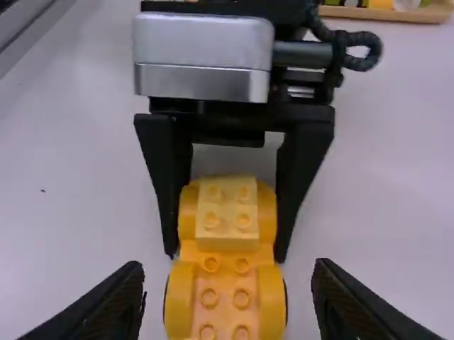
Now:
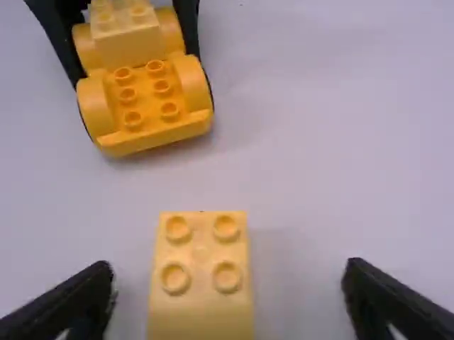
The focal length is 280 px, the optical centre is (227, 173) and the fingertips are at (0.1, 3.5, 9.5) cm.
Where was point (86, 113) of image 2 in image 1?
[169, 305]
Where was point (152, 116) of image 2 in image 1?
[225, 330]
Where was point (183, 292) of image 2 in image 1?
out of view
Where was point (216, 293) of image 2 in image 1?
out of view
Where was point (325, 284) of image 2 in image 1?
out of view
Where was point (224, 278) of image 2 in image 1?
out of view
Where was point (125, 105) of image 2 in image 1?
[204, 306]
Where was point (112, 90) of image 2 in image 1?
[197, 281]
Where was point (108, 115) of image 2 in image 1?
[186, 317]
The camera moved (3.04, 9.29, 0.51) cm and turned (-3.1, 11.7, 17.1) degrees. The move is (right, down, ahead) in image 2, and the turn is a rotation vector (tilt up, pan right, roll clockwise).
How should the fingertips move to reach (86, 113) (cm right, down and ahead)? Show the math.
Same point in image 1: (169, 305)
Lens distortion: small
Corrected for the turn = (169, 305) rotated by (3.1, -11.7, -17.1) degrees = (151, 313)
Shift in y = 313 - 113 = 200 px
Pixels from centre = 313 - 173 = 140 px
Depth = (focal length * move down - pixels from centre * move ahead) / shift = (280 * 9.29 - 140 * 0.51) / 200 = (2601.2 - 71.4) / 200 = 2529.8 / 200 = 12.6 cm
Right of the camera = (x - centre x) * depth / focal length = (86 - 227) * 12.6 / 280 = -6.3 cm
Down from the camera = (y - centre y) * depth / focal length = (113 - 173) * 12.6 / 280 = -2.7 cm
From the fingertips = (right, down, depth) - fingertips = (-6.3, -2.7, 12.6) - (0.1, 3.5, 9.5) = (-6.4, -6.2, 3.1) cm
Between the fingers? no
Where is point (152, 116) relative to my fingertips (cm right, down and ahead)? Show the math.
Same point in image 1: (225, 330)
Lens distortion: small
Corrected for the turn = (225, 330) rotated by (3.1, -11.7, -17.1) degrees = (212, 314)
Shift in y = 314 - 116 = 198 px
Pixels from centre = 314 - 173 = 141 px
Depth = (focal length * move down - pixels from centre * move ahead) / shift = (280 * 9.29 - 141 * 0.51) / 198 = (2601.2 - 71.91) / 198 = 2529.29 / 198 = 12.8 cm
Right of the camera = (x - centre x) * depth / focal length = (152 - 227) * 12.8 / 280 = -3.4 cm
Down from the camera = (y - centre y) * depth / focal length = (116 - 173) * 12.8 / 280 = -2.6 cm
From the fingertips = (right, down, depth) - fingertips = (-3.4, -2.6, 12.8) - (0.1, 3.5, 9.5) = (-3.5, -6.1, 3.3) cm
Between the fingers? no
